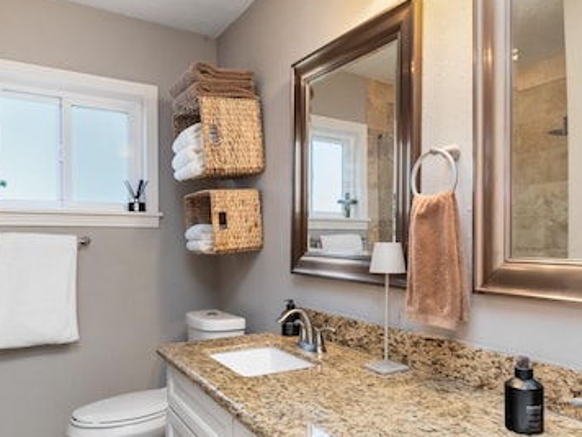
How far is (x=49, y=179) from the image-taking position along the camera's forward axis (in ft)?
8.27

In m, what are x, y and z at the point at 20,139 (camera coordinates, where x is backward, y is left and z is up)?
(-2.47, 1.33, 0.38)

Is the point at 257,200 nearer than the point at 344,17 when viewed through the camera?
No

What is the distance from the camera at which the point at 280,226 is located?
2.13 metres

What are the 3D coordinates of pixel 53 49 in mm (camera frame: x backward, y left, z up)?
(-2444, 1152, 819)

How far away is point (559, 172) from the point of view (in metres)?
1.01

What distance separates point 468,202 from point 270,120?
1.23m

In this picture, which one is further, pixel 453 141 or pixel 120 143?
pixel 120 143

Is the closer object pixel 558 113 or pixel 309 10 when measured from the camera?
pixel 558 113

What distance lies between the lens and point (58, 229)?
2.41 m

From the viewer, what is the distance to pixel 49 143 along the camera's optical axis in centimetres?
254

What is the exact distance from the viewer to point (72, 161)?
2564 millimetres

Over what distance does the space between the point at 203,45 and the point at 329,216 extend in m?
1.56

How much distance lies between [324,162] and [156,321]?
140cm

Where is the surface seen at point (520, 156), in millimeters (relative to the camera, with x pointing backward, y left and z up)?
(-1082, -552, 148)

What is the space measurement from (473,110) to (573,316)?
1.84 feet

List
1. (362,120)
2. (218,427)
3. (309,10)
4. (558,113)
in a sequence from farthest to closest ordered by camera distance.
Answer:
(309,10)
(362,120)
(218,427)
(558,113)

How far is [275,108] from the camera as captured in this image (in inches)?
86.1

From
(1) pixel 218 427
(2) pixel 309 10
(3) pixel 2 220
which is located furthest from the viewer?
(3) pixel 2 220

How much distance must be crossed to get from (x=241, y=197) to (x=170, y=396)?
0.95 meters

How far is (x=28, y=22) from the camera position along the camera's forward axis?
2400 mm

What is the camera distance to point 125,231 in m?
2.55

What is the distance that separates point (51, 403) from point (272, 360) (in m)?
1.33
